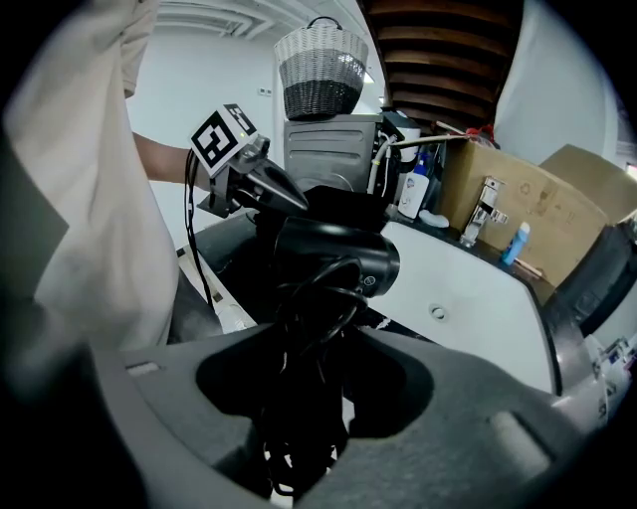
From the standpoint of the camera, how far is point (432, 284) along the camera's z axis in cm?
33.2

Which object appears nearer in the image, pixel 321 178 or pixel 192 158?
pixel 192 158

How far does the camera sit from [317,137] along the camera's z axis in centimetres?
60.4

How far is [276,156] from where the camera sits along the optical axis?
2.017 m

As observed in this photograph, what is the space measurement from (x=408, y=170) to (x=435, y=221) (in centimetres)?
110.8

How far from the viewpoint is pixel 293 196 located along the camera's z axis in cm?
21.4

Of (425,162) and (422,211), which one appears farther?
(422,211)

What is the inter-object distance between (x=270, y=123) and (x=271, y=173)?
226.4cm

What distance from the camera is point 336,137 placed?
1.815 feet

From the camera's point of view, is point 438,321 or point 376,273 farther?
point 438,321

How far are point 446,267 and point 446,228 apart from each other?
0.117 m

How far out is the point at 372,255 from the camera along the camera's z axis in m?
0.116

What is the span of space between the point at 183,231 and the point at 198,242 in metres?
1.801

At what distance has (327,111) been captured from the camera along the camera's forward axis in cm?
48.8

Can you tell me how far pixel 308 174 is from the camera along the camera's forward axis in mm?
739

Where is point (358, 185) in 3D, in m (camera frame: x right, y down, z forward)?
(0.191, -0.288, 0.609)

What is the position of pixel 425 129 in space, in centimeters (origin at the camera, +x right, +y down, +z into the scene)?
(144.4, -159.2, 137.3)
